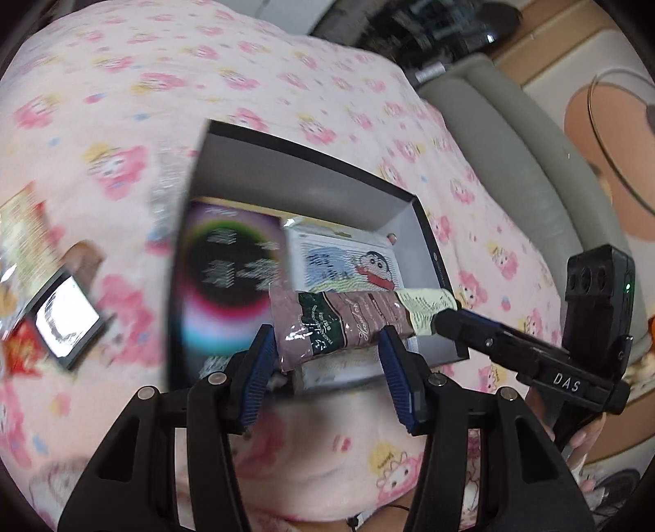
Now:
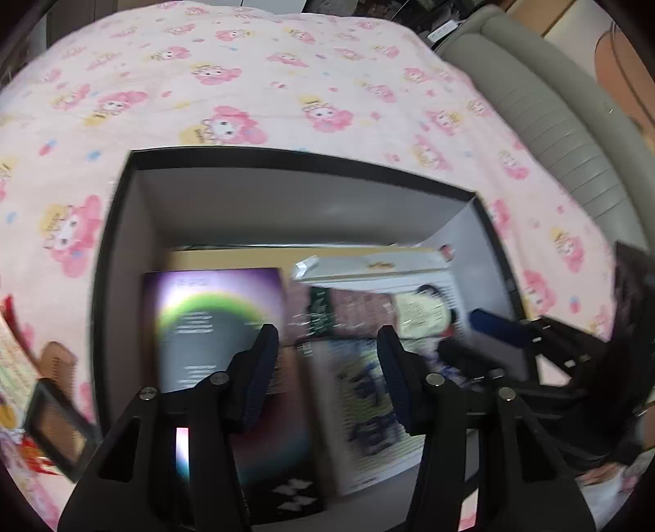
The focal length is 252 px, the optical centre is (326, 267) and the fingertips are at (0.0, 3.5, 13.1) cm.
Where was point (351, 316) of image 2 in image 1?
[321, 258]
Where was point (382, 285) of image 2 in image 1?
[342, 244]
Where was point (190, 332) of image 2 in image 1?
[217, 242]
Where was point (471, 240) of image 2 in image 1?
[410, 230]
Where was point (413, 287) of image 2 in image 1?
[364, 251]
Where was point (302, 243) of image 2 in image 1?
[287, 211]
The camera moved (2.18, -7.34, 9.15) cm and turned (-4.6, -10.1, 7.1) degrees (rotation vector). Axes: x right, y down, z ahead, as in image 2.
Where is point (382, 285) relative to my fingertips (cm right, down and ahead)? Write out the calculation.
In image 1: (342, 244)
Lens distortion: small
With the camera's turn undone = (342, 244) rotated by (4.6, 10.1, -7.1) degrees = (384, 218)
Parallax in y = 218 - 285 = -67 px
Pixels from centre = 218 - 267 = -49 px
Depth = (focal length × move down - pixels from centre × move ahead) / parallax = (252 × (-7.34) - (-49) × 9.15) / (-67) = (-1849.68 - (-448.35)) / (-67) = -1401.33 / (-67) = 20.9 cm
Right of the camera = (x - centre x) × depth / focal length = (382 - 326) × 20.9 / 252 = 4.6 cm
Down from the camera = (y - centre y) × depth / focal length = (285 - 267) × 20.9 / 252 = 1.5 cm
Offset = (right, down, depth) - fingertips = (4.6, 1.5, 20.9) - (0.0, 3.5, 13.1) = (4.6, -2.0, 7.8) cm
Would the fingertips close on that exact spot? no
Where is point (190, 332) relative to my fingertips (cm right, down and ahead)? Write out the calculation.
In image 1: (217, 242)
Lens distortion: too large to triangulate
Depth ≈ 14.0 cm
Right of the camera ≈ -8.6 cm
Down from the camera ≈ 4.2 cm
Offset = (right, down, depth) - fingertips = (-8.6, 4.2, 14.0) - (0.0, 3.5, 13.1) = (-8.6, 0.7, 0.9) cm
Would the fingertips close on that exact spot? no
